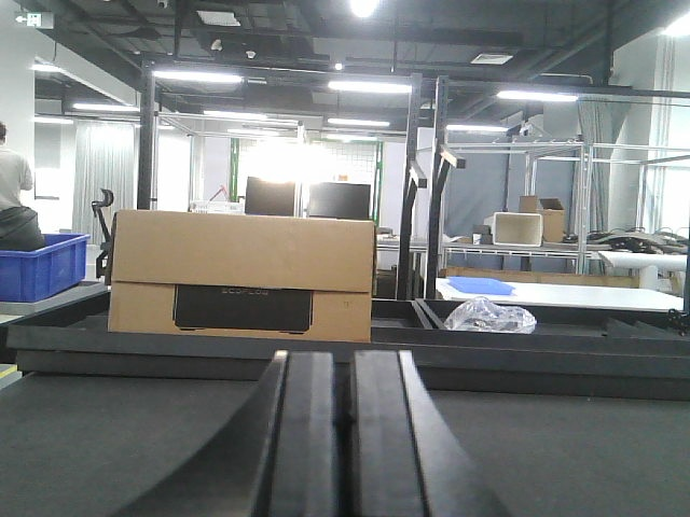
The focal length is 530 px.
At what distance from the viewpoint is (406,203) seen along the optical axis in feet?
6.580

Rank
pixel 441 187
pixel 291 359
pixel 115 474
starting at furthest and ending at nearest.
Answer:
pixel 441 187
pixel 115 474
pixel 291 359

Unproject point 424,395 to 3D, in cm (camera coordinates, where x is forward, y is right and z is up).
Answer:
(9.5, 1.6, -2.8)

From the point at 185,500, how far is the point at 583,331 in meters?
2.087

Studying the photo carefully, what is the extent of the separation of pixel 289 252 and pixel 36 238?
120.2 centimetres

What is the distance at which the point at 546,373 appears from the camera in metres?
0.963

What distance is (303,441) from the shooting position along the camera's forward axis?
0.278 ft

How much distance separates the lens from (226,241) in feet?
3.171

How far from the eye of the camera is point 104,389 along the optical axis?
2.908 ft

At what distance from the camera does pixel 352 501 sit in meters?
0.076

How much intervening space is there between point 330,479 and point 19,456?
2.396 ft

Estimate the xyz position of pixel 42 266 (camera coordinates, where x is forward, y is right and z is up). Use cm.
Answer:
(165.7, -89.1, -9.0)

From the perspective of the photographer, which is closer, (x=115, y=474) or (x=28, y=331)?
(x=115, y=474)

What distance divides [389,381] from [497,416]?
0.830 metres

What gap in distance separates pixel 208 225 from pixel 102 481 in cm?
46.6

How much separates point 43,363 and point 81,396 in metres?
0.142

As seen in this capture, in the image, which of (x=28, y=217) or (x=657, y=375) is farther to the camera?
(x=28, y=217)

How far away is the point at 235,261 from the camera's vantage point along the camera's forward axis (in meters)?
0.968

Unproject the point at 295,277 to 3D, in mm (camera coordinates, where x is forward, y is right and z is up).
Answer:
(979, -67, -74)

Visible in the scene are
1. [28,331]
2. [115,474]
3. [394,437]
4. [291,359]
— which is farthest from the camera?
[28,331]

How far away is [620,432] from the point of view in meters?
0.808

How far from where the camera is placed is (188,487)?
0.241ft

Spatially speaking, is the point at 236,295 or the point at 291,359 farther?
the point at 236,295
